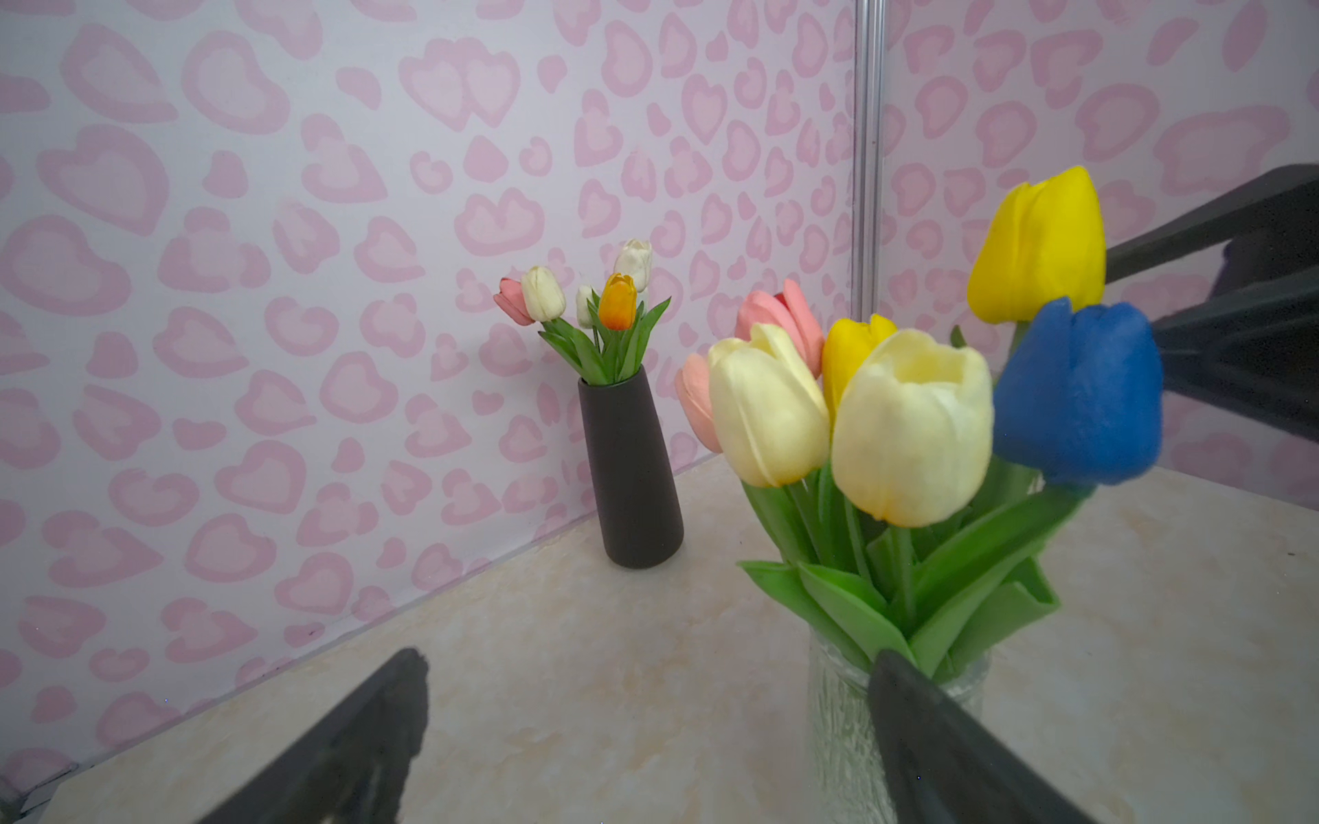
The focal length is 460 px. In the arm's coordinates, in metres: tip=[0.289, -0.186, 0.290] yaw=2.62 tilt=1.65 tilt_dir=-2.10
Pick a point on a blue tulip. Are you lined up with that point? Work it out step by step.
Blue tulip: at (1078, 393)
Spot straight below the gripper: below the picture
Offset right in the picture ≈ 0.111 m
Offset up in the picture ≈ 0.034 m
Picture right, in the arm's axes = (cos(yaw), sin(yaw)) = (cos(2.62), sin(2.62)) = (-0.867, 0.498)
Picture up, in the arm's axes = (-sin(yaw), cos(yaw)) = (-0.498, -0.867)
Move = offset right × picture right + offset up × picture up = 0.111 × (-0.867, 0.498) + 0.034 × (-0.498, -0.867) = (-0.113, 0.026) m
New position = tip + move = (0.289, -0.186) + (-0.113, 0.026) = (0.176, -0.160) m
Length of the move = √((-0.113)² + 0.026²) = 0.116 m
Lined up (within 0.02 m)? 0.116 ≥ 0.02, so no
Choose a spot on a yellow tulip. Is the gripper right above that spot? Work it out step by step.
Yellow tulip: at (1041, 255)
Spot straight below the gripper: below the picture
Offset right in the picture ≈ 0.128 m
Offset up in the picture ≈ 0.071 m
Picture right, in the arm's axes = (cos(yaw), sin(yaw)) = (cos(2.62), sin(2.62)) = (-0.867, 0.498)
Picture up, in the arm's axes = (-sin(yaw), cos(yaw)) = (-0.498, -0.867)
Move = offset right × picture right + offset up × picture up = 0.128 × (-0.867, 0.498) + 0.071 × (-0.498, -0.867) = (-0.146, 0.002) m
New position = tip + move = (0.289, -0.186) + (-0.146, 0.002) = (0.143, -0.184) m
Length of the move = √((-0.146)² + 0.002²) = 0.146 m
Lined up (within 0.02 m)? 0.146 ≥ 0.02, so no
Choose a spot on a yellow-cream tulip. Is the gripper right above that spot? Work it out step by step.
Yellow-cream tulip: at (914, 427)
Spot straight below the gripper: below the picture
Offset right in the picture ≈ 0.065 m
Offset up in the picture ≈ 0.020 m
Picture right, in the arm's axes = (cos(yaw), sin(yaw)) = (cos(2.62), sin(2.62)) = (-0.867, 0.498)
Picture up, in the arm's axes = (-sin(yaw), cos(yaw)) = (-0.498, -0.867)
Move = offset right × picture right + offset up × picture up = 0.065 × (-0.867, 0.498) + 0.020 × (-0.498, -0.867) = (-0.066, 0.015) m
New position = tip + move = (0.289, -0.186) + (-0.066, 0.015) = (0.223, -0.171) m
Length of the move = √((-0.066)² + 0.015²) = 0.068 m
Lined up (within 0.02 m)? 0.068 ≥ 0.02, so no
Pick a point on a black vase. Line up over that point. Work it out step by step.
Black vase: at (639, 510)
Spot straight below the gripper: below the picture
Offset right in the picture ≈ -0.030 m
Offset up in the picture ≈ 0.358 m
Picture right, in the arm's axes = (cos(yaw), sin(yaw)) = (cos(2.62), sin(2.62)) = (-0.867, 0.498)
Picture up, in the arm's axes = (-sin(yaw), cos(yaw)) = (-0.498, -0.867)
Move = offset right × picture right + offset up × picture up = -0.030 × (-0.867, 0.498) + 0.358 × (-0.498, -0.867) = (-0.152, -0.325) m
New position = tip + move = (0.289, -0.186) + (-0.152, -0.325) = (0.137, -0.511) m
Length of the move = √((-0.152)² + (-0.325)²) = 0.359 m
Lined up before the move (within 0.02 m)? 0.359 ≥ 0.02, so no
